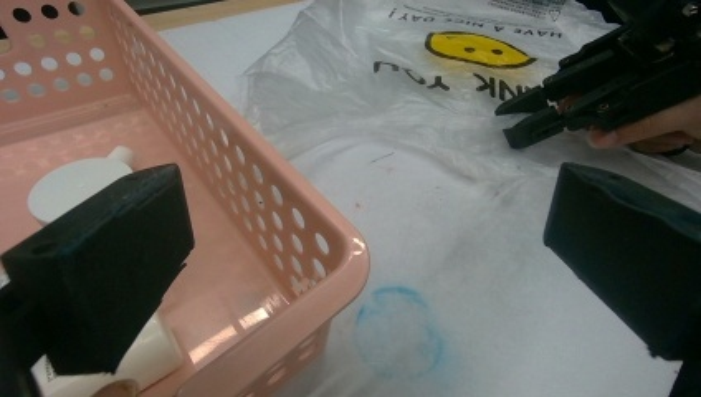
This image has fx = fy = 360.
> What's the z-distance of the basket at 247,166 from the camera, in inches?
The depth is 6.2 inches.
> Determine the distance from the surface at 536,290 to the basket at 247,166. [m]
Close to 0.175 metres.
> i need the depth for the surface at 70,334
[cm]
About 5.5 centimetres from the camera.
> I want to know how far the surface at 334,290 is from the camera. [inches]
4.1 inches or so.
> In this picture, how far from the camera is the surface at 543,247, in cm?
Somewhere near 22.9 centimetres.
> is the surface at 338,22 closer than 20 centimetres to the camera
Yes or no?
no
